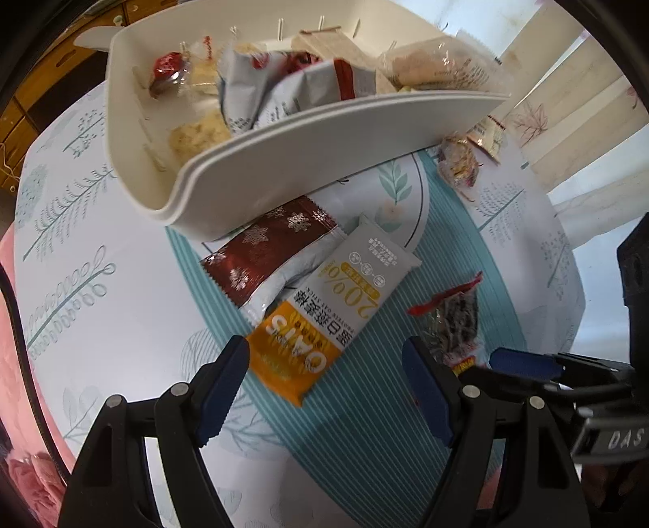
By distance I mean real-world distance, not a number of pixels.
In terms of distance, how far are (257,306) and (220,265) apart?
0.031 meters

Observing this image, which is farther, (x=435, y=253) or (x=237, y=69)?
(x=435, y=253)

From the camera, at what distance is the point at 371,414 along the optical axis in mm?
139

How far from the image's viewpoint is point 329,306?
0.129 m

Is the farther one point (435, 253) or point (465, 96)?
point (435, 253)

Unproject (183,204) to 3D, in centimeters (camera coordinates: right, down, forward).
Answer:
(-4.8, -2.5, 7.4)

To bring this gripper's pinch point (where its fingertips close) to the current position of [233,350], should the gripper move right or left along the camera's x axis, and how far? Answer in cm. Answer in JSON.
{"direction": "left", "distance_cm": 3.7}

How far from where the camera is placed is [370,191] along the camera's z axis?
169 millimetres

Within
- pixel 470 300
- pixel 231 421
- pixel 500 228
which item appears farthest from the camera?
pixel 500 228

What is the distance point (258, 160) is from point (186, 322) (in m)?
0.103

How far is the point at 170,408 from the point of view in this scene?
0.203ft

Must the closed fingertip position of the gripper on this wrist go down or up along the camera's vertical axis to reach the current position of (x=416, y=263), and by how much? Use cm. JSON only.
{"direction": "up", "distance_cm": 4.3}

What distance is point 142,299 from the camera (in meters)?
0.127

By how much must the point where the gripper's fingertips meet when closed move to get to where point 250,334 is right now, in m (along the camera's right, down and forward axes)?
(-0.041, -0.002, 0.006)

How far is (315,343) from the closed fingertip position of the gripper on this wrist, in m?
0.006

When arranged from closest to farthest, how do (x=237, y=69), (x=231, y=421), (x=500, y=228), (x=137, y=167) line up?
(x=237, y=69)
(x=137, y=167)
(x=231, y=421)
(x=500, y=228)

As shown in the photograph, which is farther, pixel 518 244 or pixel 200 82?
pixel 518 244

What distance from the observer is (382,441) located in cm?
13.6

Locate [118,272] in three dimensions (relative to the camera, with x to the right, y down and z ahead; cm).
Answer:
(-13.7, -0.3, 12.6)

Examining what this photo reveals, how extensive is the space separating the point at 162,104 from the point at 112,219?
0.376ft

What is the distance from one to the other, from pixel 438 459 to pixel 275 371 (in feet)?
0.477

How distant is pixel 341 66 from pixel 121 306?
178mm

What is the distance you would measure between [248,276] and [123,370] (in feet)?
0.360

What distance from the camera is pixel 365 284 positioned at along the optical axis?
5.40 inches

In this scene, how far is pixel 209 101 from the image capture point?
0.160 metres

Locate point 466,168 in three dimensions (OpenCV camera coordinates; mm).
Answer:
(116, -86, 163)

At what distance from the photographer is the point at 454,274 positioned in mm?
169
